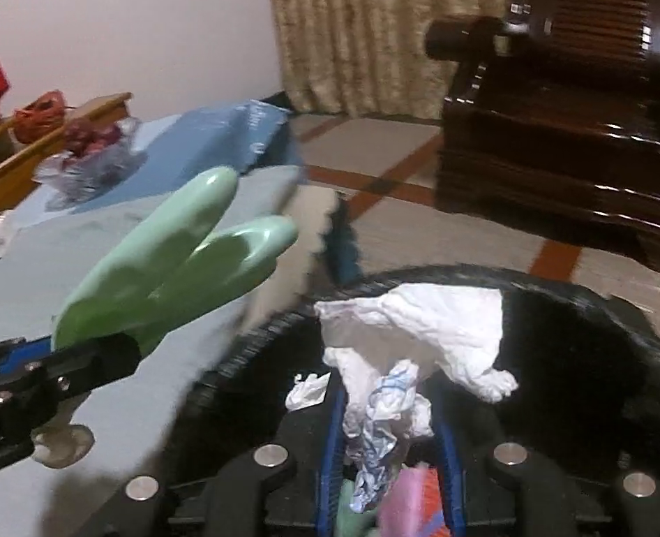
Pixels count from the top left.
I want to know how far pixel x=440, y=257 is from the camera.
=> ~46.8 in.
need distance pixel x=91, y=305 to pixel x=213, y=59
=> ~94.4 in.
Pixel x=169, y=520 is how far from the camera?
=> ~2.7 in.
